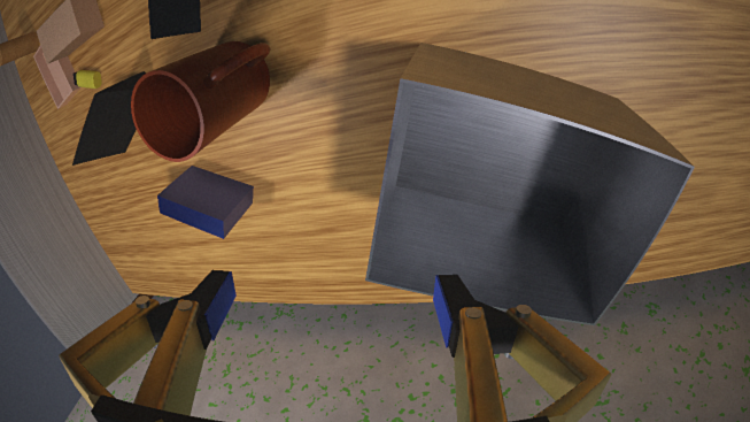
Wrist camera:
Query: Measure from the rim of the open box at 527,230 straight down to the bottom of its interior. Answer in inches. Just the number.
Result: 5.2
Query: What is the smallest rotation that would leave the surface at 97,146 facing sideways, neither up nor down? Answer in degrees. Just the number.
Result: 20
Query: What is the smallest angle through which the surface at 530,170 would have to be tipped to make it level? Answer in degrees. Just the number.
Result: 0
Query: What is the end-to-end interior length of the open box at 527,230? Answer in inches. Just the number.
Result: 7.1
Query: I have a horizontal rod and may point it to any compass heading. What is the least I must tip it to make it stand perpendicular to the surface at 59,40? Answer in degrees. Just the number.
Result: 89
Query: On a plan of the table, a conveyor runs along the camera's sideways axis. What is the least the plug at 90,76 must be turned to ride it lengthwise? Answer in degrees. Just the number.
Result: 9
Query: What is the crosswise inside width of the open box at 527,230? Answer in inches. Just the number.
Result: 5.6
